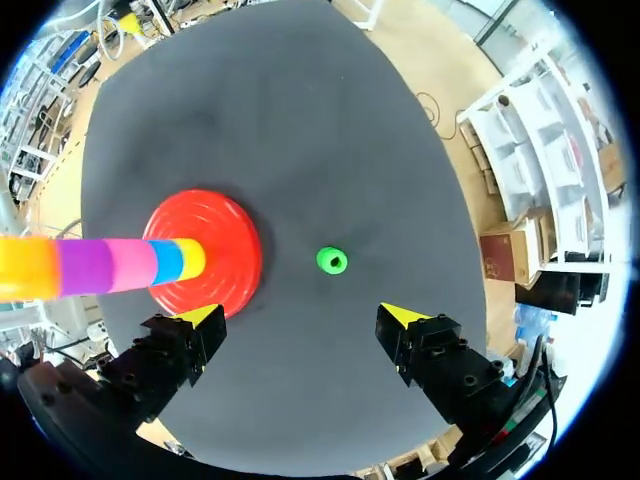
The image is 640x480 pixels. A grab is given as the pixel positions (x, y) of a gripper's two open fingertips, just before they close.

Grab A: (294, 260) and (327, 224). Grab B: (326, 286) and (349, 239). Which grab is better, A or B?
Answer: B

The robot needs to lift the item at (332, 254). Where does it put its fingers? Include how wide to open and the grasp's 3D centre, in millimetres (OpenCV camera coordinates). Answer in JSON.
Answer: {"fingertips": [[325, 279], [334, 240]], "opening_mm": 46, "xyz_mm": [25, 29, 238]}

